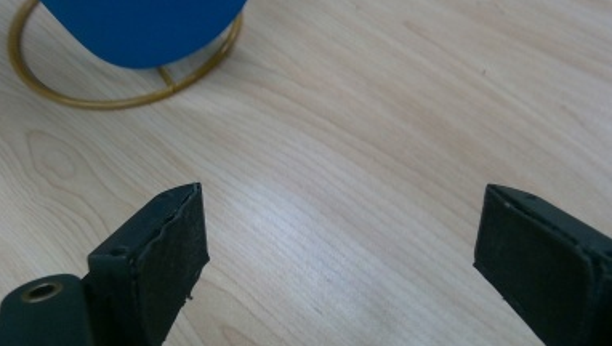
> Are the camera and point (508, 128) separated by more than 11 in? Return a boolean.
False
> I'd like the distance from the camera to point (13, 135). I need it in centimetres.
About 20.6 cm
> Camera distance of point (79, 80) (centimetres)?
About 22.4 cm
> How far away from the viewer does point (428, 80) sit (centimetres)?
About 22.4 cm
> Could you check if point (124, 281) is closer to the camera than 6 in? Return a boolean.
True
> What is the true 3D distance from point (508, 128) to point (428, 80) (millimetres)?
About 57 mm
